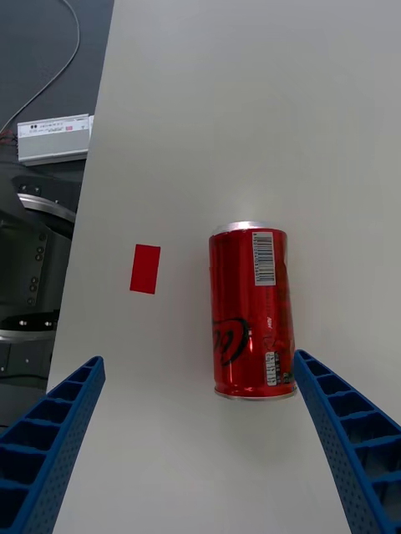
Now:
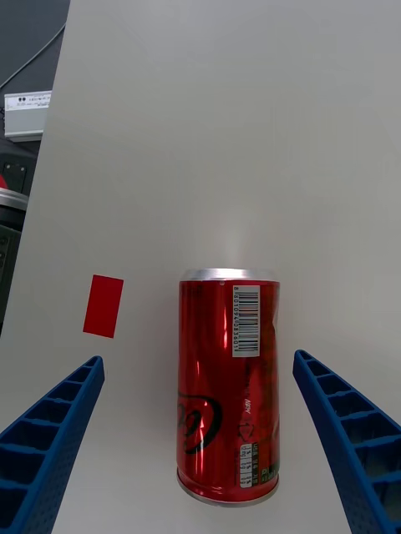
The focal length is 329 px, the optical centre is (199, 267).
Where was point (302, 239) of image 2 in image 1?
[302, 208]
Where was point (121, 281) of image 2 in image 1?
[158, 248]
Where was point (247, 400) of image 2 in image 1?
[269, 318]
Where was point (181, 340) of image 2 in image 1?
[213, 281]
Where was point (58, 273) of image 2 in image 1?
[107, 244]
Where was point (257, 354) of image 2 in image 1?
[274, 283]
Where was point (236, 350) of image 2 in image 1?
[257, 280]
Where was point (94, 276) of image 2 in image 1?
[137, 245]
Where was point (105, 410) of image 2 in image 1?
[150, 354]
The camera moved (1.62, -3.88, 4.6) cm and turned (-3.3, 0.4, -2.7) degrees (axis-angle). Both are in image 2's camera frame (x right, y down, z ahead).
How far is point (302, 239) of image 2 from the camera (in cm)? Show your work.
Same point in image 1: (302, 208)
Lens distortion: small
Without the rotation = (302, 208) rotated by (3.3, -0.4, 2.7) degrees = (304, 193)
Parallax in y = 193 - 239 = -46 px
Pixels from centre = 193 - 267 = -74 px
Depth = (focal length * move down - pixels from centre * move ahead) / parallax = (329 * (-3.88) - (-74) * 4.6) / (-46) = (-1276.52 - (-340.4)) / (-46) = -936.12 / (-46) = 20.4 cm
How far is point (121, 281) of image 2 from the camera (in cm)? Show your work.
Same point in image 1: (158, 248)
Lens distortion: small
Without the rotation = (158, 248) rotated by (3.3, -0.4, 2.7) degrees = (157, 227)
Parallax in y = 227 - 281 = -54 px
Pixels from centre = 227 - 267 = -40 px
Depth = (focal length * move down - pixels from centre * move ahead) / parallax = (329 * (-3.88) - (-40) * 4.6) / (-54) = (-1276.52 - (-184)) / (-54) = -1092.52 / (-54) = 20.2 cm
